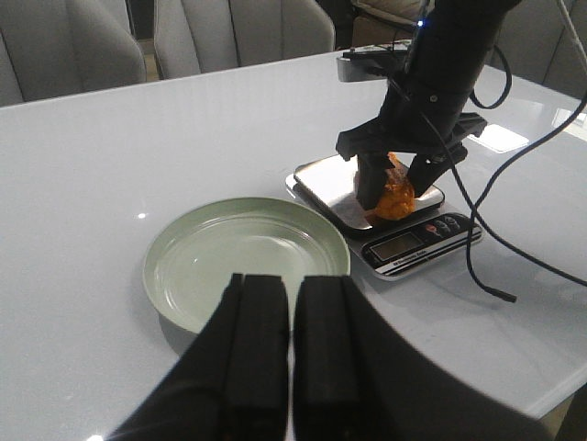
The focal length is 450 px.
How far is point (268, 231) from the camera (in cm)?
50.0
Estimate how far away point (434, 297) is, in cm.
44.0
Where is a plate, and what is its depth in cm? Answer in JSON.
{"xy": [243, 234], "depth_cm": 49.4}
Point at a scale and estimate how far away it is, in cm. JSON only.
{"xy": [396, 248], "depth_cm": 45.7}
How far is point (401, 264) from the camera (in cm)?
43.9
